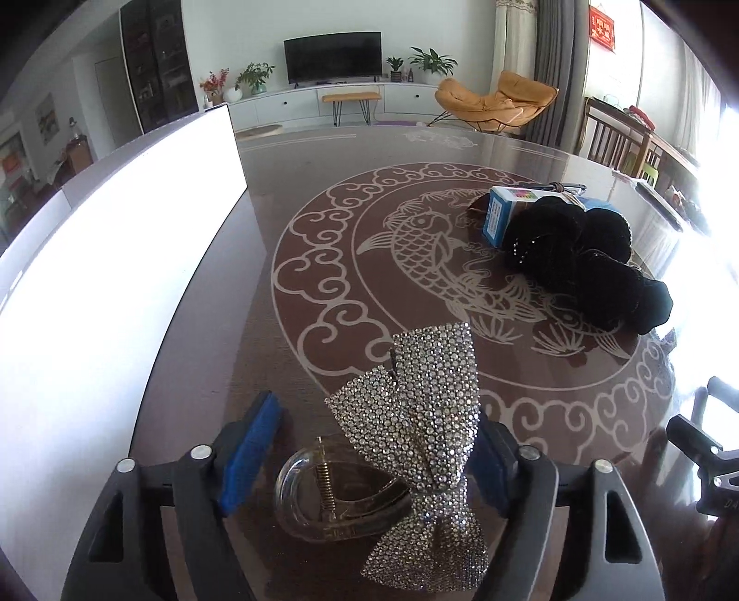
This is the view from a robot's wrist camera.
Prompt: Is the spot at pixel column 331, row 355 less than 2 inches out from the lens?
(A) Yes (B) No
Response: (B) No

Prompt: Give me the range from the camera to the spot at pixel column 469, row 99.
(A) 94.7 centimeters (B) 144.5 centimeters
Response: (B) 144.5 centimeters

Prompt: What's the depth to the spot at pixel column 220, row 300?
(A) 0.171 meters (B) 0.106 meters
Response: (A) 0.171 meters

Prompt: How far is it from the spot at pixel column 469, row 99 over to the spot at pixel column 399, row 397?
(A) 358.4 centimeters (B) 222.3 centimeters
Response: (B) 222.3 centimeters

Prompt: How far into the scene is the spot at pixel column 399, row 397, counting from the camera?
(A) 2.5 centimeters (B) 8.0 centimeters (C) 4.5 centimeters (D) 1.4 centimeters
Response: (B) 8.0 centimeters

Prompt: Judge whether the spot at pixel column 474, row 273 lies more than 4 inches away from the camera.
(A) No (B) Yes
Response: (B) Yes

